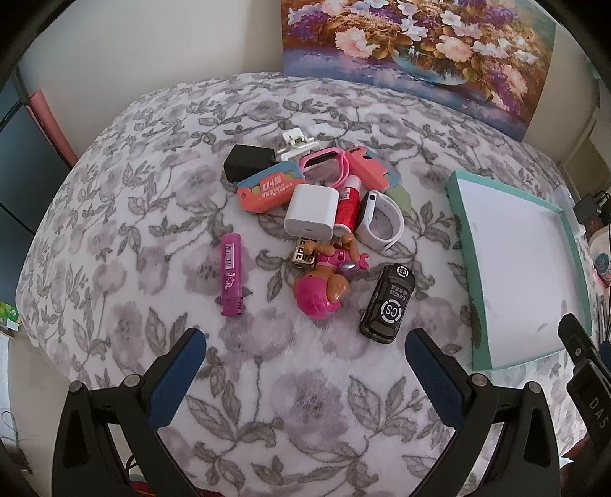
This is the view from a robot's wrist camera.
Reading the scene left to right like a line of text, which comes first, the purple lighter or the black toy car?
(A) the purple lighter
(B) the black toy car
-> (A) the purple lighter
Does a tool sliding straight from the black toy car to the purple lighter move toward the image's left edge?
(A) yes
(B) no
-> (A) yes
